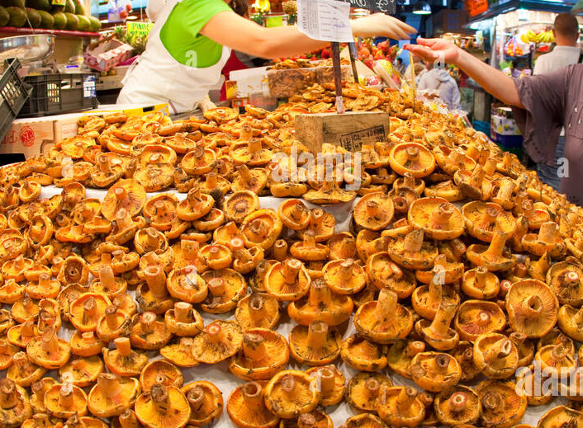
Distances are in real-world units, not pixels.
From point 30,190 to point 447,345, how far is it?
55.2 inches

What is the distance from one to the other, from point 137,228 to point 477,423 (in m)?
0.99

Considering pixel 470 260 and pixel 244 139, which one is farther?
pixel 244 139

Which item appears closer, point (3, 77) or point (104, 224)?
point (104, 224)

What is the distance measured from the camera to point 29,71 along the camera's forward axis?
134 inches

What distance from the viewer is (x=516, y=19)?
13.5 metres

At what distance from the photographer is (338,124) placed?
1.66 metres

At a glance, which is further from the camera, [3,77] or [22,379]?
[3,77]

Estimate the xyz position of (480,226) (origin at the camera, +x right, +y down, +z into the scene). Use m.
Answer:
(0.48, 0.03, 1.41)

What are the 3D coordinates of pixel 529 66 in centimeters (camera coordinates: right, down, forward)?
(410, -254, 938)

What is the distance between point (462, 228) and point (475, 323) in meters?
0.24

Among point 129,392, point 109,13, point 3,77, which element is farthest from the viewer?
point 109,13

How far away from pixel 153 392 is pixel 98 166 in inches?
38.0

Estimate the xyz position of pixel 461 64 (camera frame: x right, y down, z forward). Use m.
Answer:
(0.80, -0.70, 2.57)

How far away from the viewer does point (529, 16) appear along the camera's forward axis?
1349 centimetres

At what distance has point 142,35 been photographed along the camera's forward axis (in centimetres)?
626

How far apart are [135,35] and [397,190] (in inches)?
219

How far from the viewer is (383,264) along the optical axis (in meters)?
1.34

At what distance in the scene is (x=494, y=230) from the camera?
1.40 m

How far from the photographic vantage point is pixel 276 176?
5.24ft

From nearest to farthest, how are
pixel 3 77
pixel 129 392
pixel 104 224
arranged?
1. pixel 129 392
2. pixel 104 224
3. pixel 3 77

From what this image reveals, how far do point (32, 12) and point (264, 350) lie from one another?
6.62 m

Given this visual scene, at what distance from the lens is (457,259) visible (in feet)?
4.47
